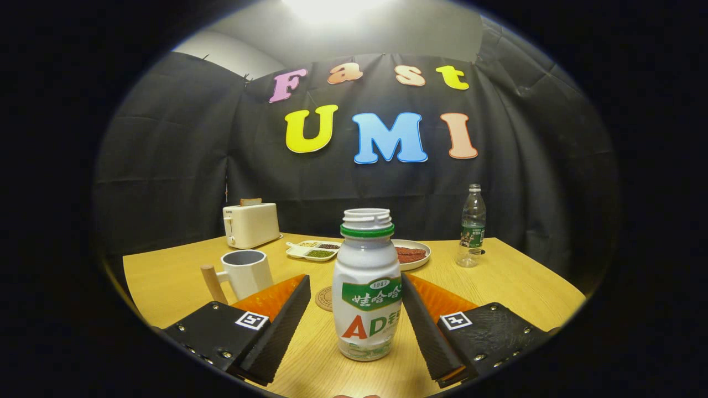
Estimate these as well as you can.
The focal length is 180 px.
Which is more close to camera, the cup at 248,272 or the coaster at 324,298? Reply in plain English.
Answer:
The cup, by the look of it.
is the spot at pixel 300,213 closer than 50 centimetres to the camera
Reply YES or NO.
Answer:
NO
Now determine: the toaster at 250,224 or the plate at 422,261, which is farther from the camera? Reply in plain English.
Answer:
I think the toaster.
